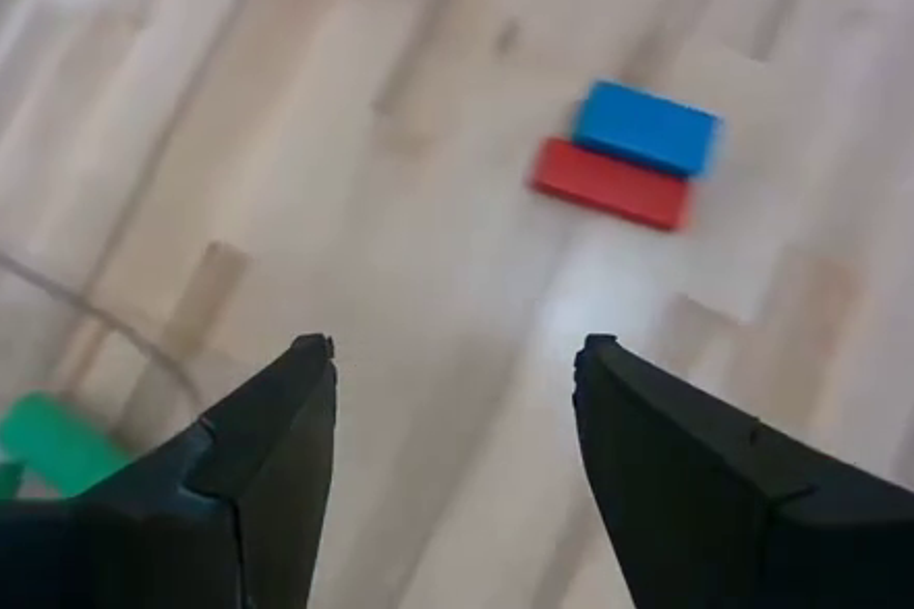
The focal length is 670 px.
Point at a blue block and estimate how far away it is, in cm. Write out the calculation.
Location: (635, 127)
Opposite edges: (581, 109), (710, 150)
Size in the image = sqrt((710 - 581)^2 + (150 - 109)^2) = 135 px
Actual size: about 6.2 cm
Depth = focal length * actual size / size in the image = 670 * 6.2 / 135 = 30.8 cm
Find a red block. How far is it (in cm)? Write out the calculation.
Location: (581, 177)
Opposite edges: (536, 160), (684, 209)
Size in the image = sqrt((684 - 536)^2 + (209 - 160)^2) = 156 px
Actual size: about 7.5 cm
Depth = focal length * actual size / size in the image = 670 * 7.5 / 156 = 32.2 cm
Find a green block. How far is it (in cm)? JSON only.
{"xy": [50, 438], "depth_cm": 30.8}
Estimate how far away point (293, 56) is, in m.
0.358
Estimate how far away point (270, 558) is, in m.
0.069
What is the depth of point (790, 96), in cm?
34.1
